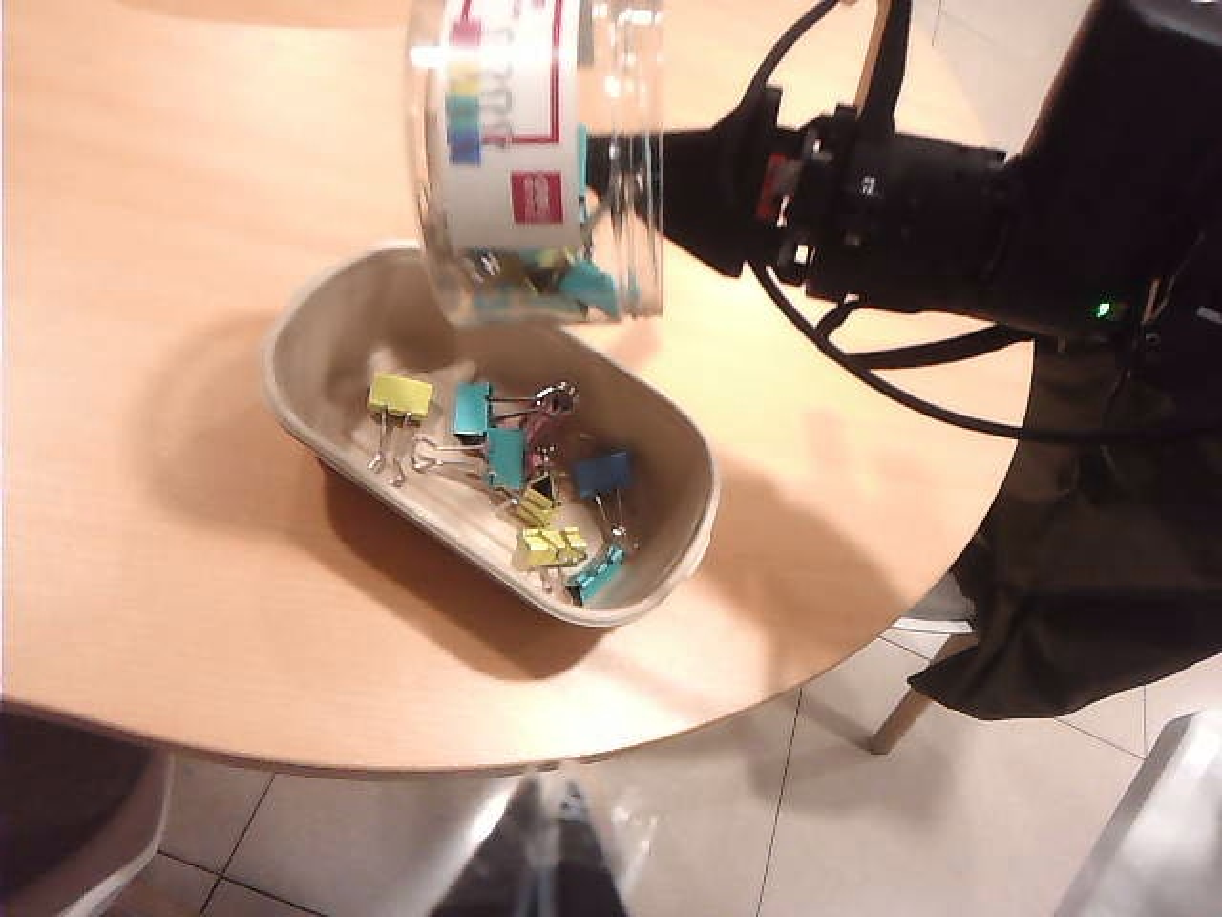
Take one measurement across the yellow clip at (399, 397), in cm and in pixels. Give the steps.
Actual size ≈ 2.6 cm
Edge pixels: (369, 391), (429, 403)
Size in pixels = √((429 - 369)² + (403 - 391)²) = 61 px
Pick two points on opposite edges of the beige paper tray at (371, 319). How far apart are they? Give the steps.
Actual size ≈ 18.8 cm
Edge pixels: (300, 296), (695, 567)
Size in pixels = √((695 - 300)² + (567 - 296)²) = 479 px
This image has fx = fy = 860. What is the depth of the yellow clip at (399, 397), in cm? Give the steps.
Depth = focal length × actual size / size in pixels = 860 × 2.6 / 61 = 36.7 cm
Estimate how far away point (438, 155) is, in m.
0.240
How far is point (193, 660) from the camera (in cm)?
31.8
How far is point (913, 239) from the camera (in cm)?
28.1
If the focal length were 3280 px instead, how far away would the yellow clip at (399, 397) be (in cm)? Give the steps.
Depth = focal length × actual size / size in pixels = 3280 × 2.6 / 61 = 139.8 cm
